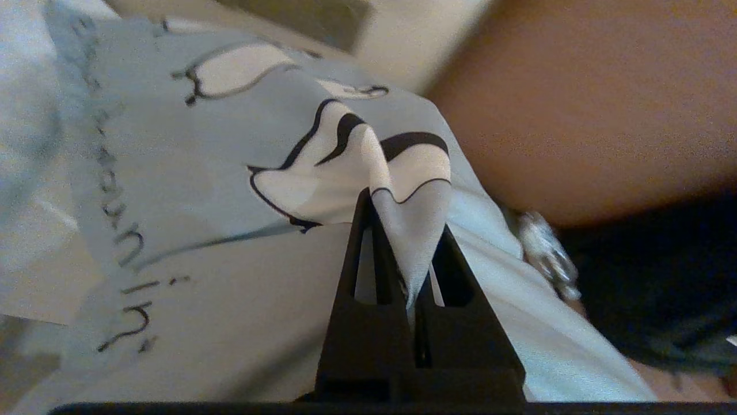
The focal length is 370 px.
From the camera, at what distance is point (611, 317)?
743 mm

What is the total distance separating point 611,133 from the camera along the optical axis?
1.936 ft

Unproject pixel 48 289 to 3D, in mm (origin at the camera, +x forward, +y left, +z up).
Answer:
(491, 422, -105)

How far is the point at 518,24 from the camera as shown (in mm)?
497

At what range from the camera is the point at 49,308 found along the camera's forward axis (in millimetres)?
484

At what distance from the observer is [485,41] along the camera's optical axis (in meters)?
0.54

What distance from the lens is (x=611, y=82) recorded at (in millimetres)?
524

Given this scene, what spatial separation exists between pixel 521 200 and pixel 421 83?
1.230ft

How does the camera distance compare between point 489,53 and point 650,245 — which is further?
point 650,245

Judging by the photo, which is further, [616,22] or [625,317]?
[625,317]

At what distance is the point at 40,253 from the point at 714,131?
37.60 inches

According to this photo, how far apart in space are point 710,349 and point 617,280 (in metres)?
0.17

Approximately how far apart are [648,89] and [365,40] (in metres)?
0.42

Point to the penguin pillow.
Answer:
(241, 189)

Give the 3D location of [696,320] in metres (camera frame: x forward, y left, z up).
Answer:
(0.640, -0.569, -0.192)

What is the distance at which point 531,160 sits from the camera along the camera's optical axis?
0.71m

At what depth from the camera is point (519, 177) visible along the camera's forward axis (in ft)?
2.51
